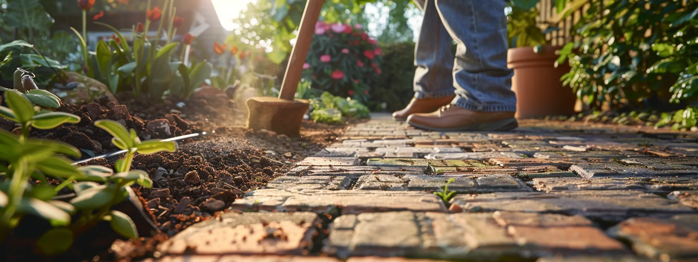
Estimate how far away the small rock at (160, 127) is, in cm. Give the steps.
Edges: (146, 127), (170, 127)
Actual size ≈ 4.6 cm
Apparent size = 170 - 146 = 24 px
Focal length ≈ 510 px
Depth = focal length × actual size / apparent size = 510 × 4.6 / 24 = 97.8 cm
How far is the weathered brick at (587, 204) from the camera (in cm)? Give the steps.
Edges: (449, 208), (692, 208)
Actual size ≈ 23.5 cm
Apparent size = 692 - 449 = 243 px
Depth = focal length × actual size / apparent size = 510 × 23.5 / 243 = 49.3 cm
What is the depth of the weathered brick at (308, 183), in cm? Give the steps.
Edges: (268, 183), (351, 183)
Actual size ≈ 10.7 cm
Apparent size = 351 - 268 = 83 px
Depth = focal length × actual size / apparent size = 510 × 10.7 / 83 = 65.7 cm
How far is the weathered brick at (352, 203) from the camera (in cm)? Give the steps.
Edges: (234, 201), (445, 206)
Actual size ≈ 21.6 cm
Apparent size = √((445 - 234)² + (206 - 201)²) = 211 px
Depth = focal length × actual size / apparent size = 510 × 21.6 / 211 = 52.2 cm
